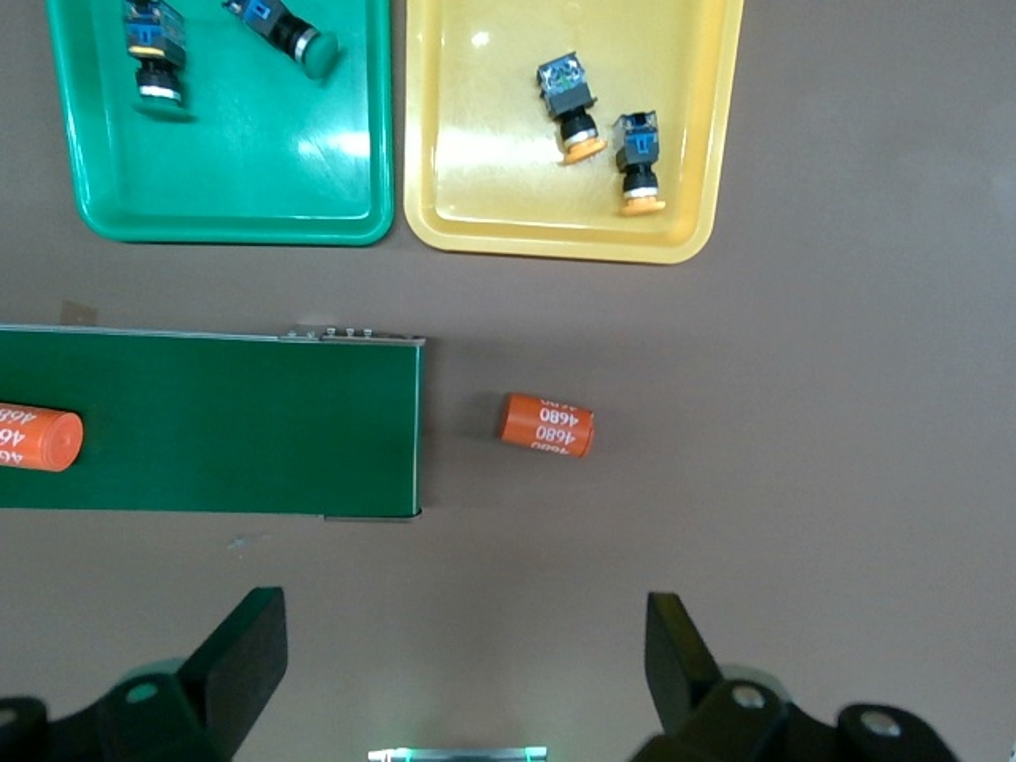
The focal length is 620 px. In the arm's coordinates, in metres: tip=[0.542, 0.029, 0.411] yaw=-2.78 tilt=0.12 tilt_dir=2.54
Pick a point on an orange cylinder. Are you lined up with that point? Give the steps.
Orange cylinder: pixel (40, 437)
Where the gripper would land: (464, 354)
Offset right in the picture ≈ -0.317 m
Offset up in the picture ≈ -0.036 m
Picture right, in the arm's axes = (cos(yaw), sin(yaw)) = (cos(-2.78), sin(-2.78)) = (-0.935, -0.354)
Picture up, in the arm's axes = (-sin(yaw), cos(yaw)) = (0.354, -0.935)
Move = offset right * picture right + offset up * picture up = -0.317 * (-0.935, -0.354) + (-0.036) * (0.354, -0.935) = (0.284, 0.146) m
New position = tip + move = (0.542, 0.029) + (0.284, 0.146) = (0.826, 0.175) m
Length of the move = sqrt(0.284^2 + 0.146^2) = 0.319 m
Lined up (within 0.02 m)? 0.319 >= 0.02, so no
